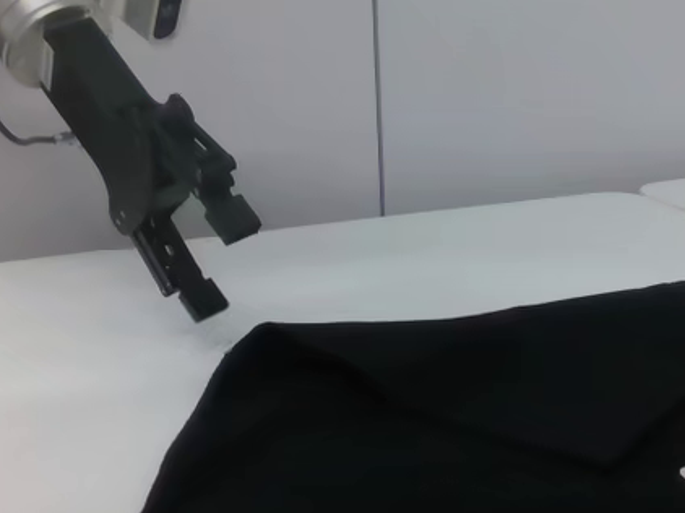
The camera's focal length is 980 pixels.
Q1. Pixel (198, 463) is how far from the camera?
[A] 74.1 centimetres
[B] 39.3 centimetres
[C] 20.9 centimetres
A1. [B]

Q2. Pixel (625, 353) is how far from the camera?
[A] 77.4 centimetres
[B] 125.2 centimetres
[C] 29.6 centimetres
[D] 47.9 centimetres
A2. [D]

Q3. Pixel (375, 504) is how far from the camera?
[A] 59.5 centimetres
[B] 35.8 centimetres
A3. [B]

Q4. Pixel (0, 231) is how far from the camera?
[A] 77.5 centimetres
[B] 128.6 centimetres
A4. [A]

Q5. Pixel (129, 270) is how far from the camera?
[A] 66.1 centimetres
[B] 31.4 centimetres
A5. [A]

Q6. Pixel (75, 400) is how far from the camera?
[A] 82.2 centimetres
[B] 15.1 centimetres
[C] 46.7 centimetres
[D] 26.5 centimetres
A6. [C]

